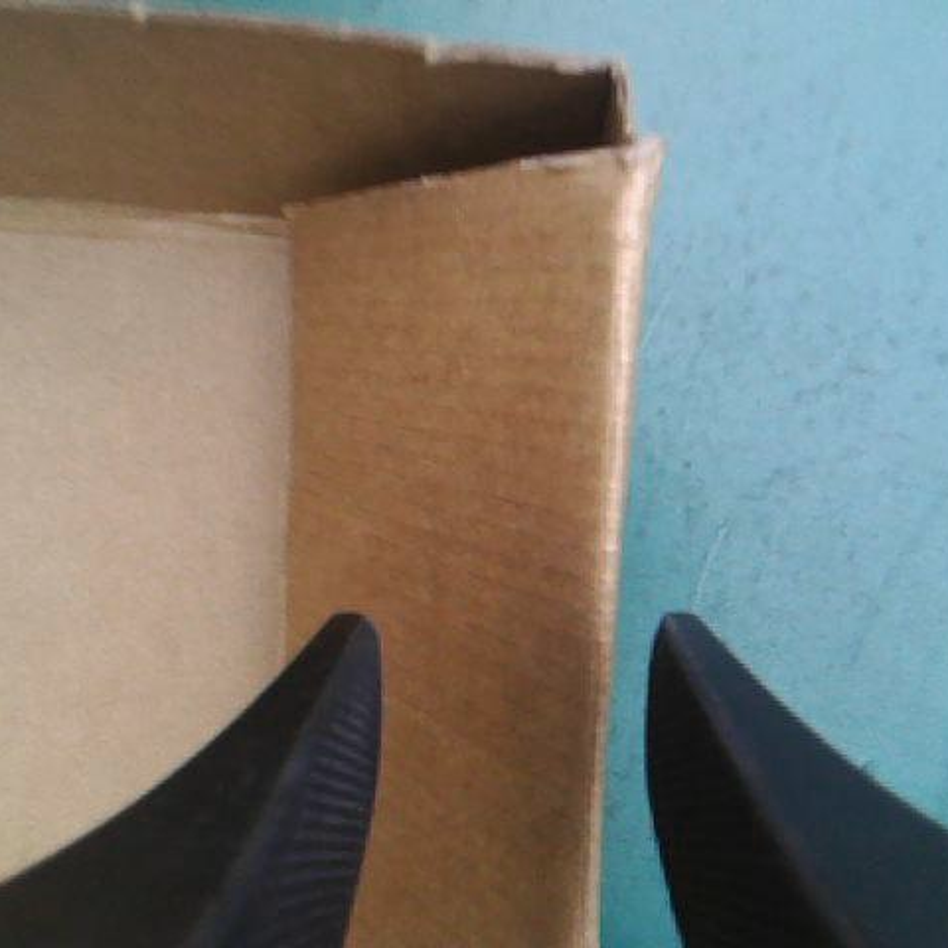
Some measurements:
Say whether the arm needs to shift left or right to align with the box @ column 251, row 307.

Pretty sure it's left.

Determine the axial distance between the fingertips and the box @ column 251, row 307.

0.133 m ahead.

